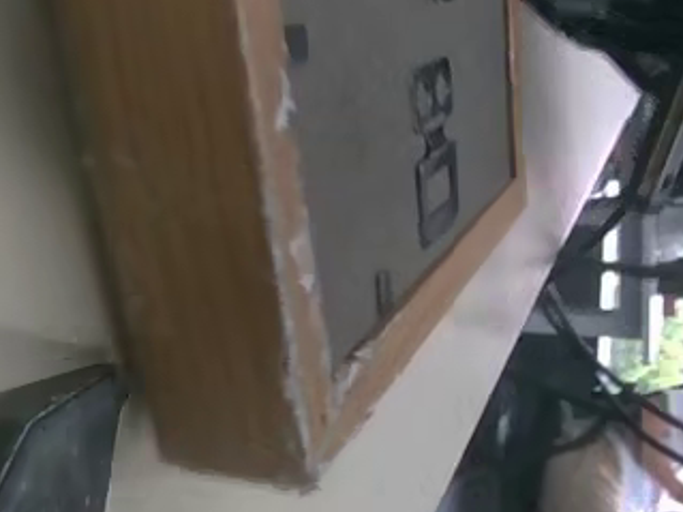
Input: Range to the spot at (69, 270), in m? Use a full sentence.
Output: Along the camera's viewing axis, the spot at (69, 270) is 0.095 m out.
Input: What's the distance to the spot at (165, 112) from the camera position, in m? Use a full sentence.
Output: The image puts the spot at (165, 112) at a depth of 0.085 m.
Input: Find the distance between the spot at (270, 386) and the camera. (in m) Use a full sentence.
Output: Along the camera's viewing axis, the spot at (270, 386) is 0.092 m out.
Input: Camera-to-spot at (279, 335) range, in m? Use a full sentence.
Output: In this image, the depth of the spot at (279, 335) is roughly 0.089 m.
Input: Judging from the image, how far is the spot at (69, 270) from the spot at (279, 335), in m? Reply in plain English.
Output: Straight-line distance, the spot at (69, 270) to the spot at (279, 335): 0.026 m.
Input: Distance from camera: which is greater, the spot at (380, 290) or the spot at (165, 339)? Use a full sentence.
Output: Depth comparison of the spot at (380, 290) and the spot at (165, 339): the farther is the spot at (380, 290).
